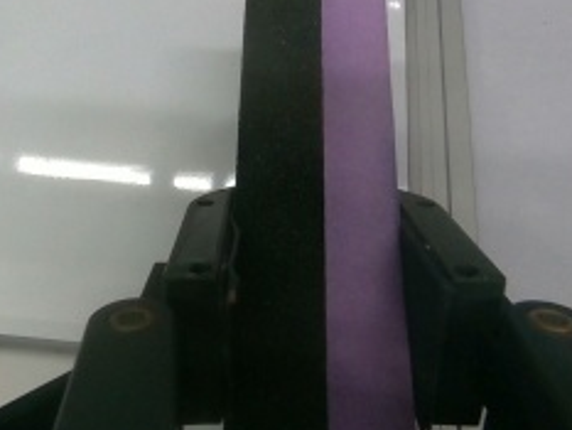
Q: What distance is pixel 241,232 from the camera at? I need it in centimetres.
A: 9
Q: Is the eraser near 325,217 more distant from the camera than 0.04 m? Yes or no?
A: yes
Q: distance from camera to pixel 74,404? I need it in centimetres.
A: 5
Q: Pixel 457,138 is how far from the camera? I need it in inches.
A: 6
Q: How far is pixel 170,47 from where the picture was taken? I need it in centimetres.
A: 16
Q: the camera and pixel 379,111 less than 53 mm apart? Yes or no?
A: no
